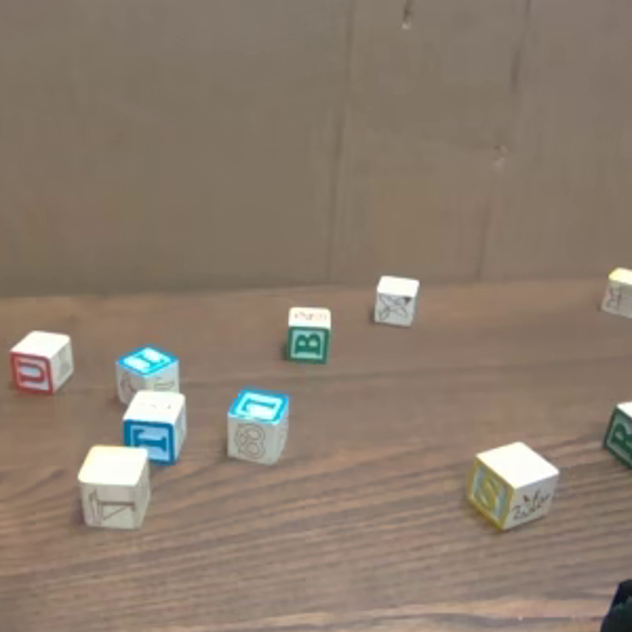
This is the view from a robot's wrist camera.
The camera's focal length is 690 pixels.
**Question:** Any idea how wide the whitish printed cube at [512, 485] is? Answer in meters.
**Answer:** 0.045

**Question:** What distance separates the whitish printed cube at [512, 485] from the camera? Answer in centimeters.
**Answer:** 33.9

